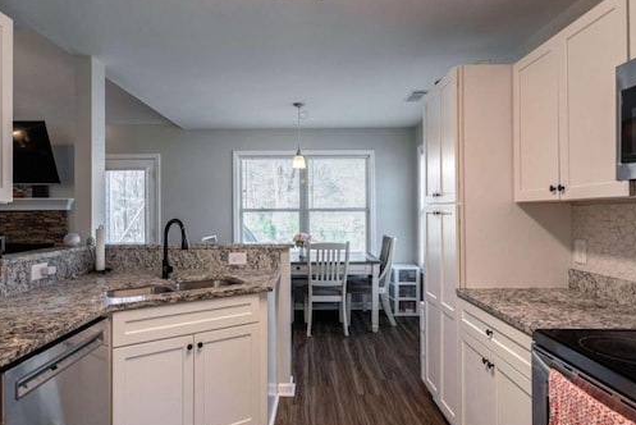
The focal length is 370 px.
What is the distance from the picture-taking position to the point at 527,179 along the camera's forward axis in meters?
1.91

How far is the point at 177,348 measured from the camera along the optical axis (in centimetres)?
178

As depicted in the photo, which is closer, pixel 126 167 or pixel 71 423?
pixel 71 423

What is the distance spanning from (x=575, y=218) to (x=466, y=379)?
103cm

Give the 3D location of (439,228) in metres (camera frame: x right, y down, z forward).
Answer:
(0.74, 0.10, 2.32)

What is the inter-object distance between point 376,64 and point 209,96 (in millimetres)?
1700

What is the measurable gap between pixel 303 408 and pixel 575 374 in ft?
5.81

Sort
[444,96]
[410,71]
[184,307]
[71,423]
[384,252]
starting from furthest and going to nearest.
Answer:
[384,252] > [410,71] > [444,96] > [184,307] > [71,423]

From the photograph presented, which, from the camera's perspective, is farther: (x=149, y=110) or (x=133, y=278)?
(x=149, y=110)

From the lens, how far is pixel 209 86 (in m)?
3.32

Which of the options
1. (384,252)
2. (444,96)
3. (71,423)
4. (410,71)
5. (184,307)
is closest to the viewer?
(71,423)

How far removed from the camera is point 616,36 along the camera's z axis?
1378 mm

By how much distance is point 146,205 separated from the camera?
506cm

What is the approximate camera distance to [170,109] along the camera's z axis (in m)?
4.04

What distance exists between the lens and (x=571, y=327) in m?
1.42

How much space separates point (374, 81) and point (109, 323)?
2724 mm

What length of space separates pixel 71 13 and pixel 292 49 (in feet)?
4.36

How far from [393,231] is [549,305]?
11.4 feet

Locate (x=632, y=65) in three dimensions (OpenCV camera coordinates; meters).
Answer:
(1.03, -0.48, 1.26)

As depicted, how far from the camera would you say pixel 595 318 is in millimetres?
1542

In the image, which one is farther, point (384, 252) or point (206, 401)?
point (384, 252)

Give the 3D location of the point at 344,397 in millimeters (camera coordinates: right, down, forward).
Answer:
(183, 1290, 2649)

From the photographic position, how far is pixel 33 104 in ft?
12.6
